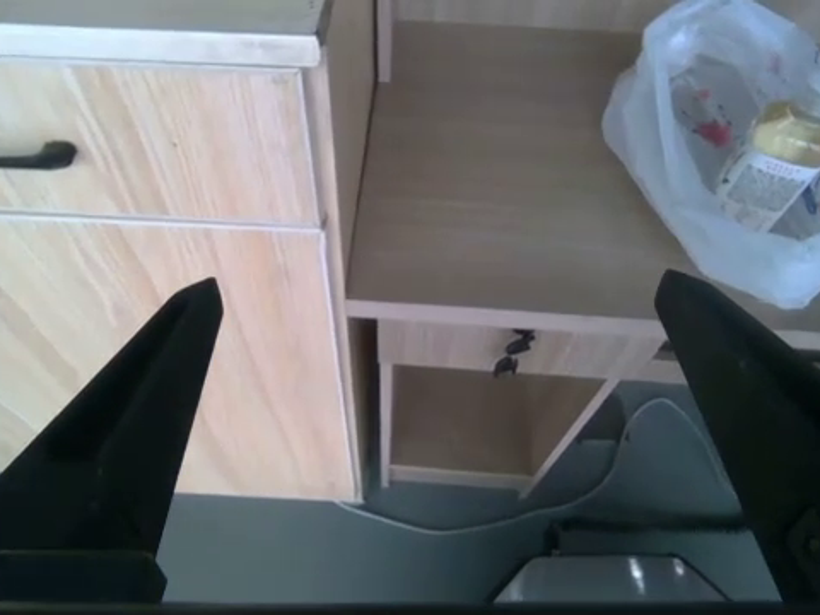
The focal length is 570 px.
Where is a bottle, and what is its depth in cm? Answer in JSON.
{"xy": [788, 151], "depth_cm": 44.1}
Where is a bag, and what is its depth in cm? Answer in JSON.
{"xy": [728, 60], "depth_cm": 61.7}
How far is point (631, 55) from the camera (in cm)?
73.3
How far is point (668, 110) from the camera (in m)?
0.513
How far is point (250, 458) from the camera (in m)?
0.880
